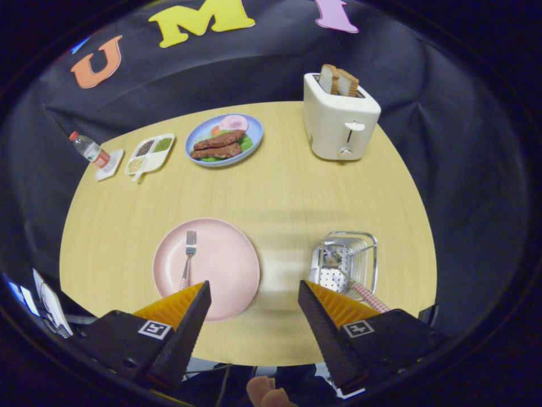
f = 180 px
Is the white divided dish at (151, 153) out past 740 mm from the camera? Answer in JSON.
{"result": false}
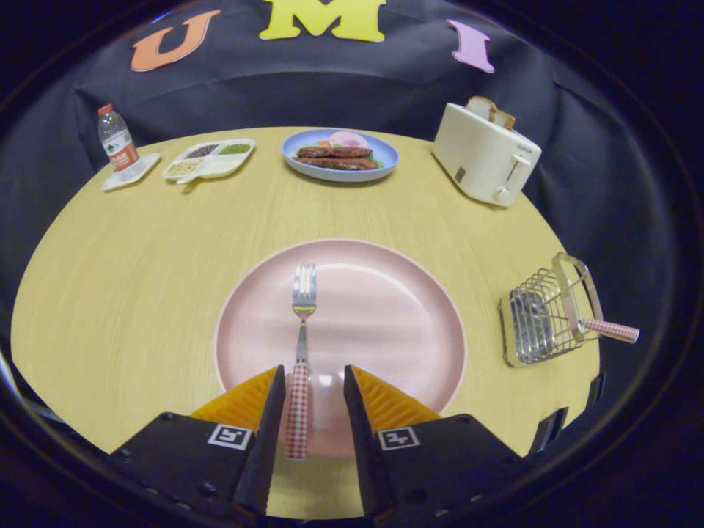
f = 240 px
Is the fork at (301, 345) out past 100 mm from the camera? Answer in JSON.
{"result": true}
